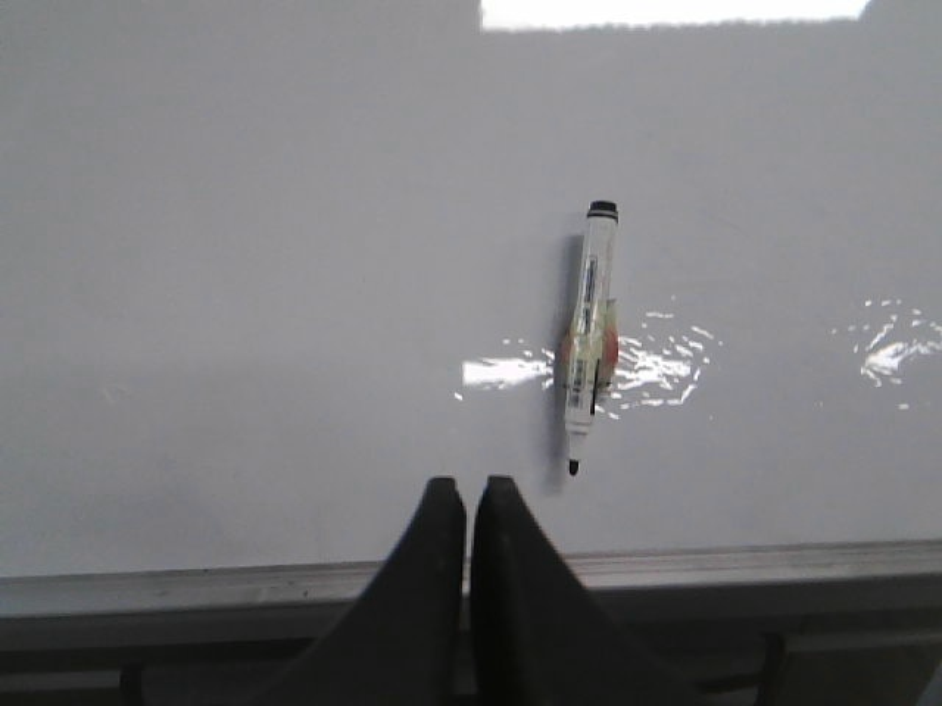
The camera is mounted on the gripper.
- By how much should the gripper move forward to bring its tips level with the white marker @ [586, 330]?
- 9.0 in
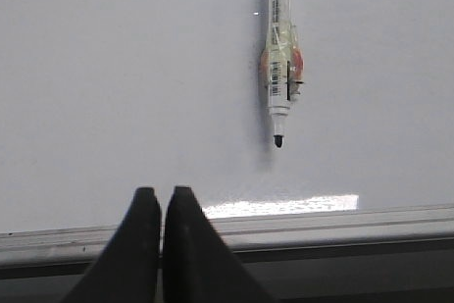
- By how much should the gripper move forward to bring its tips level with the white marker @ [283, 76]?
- 8.1 in
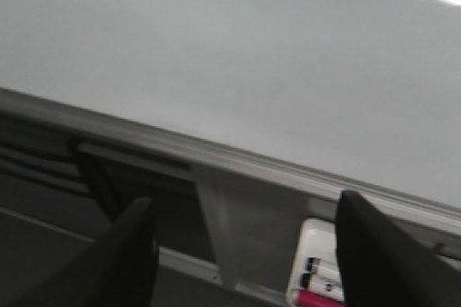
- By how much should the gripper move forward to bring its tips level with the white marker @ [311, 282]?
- 8.6 in
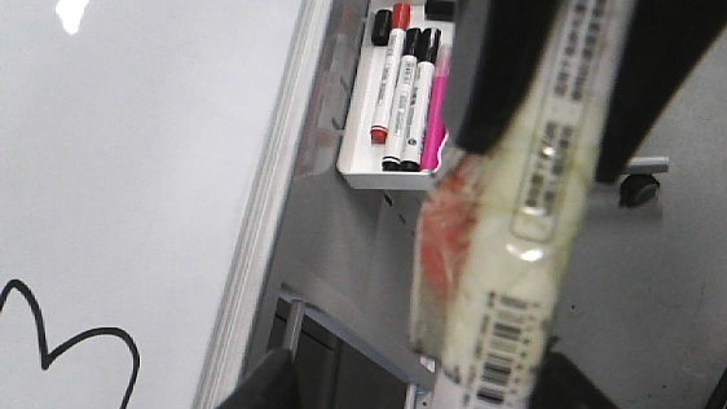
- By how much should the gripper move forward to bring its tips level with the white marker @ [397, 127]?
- 16.0 in
